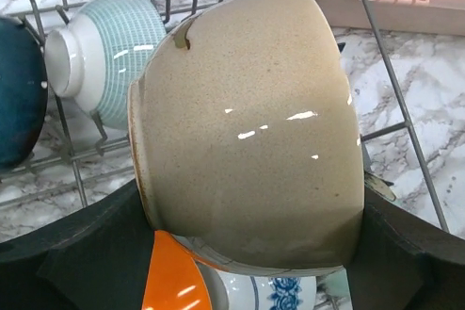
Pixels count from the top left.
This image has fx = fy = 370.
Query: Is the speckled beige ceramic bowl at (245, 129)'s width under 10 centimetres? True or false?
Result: True
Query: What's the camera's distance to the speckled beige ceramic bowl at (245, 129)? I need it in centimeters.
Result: 10.0
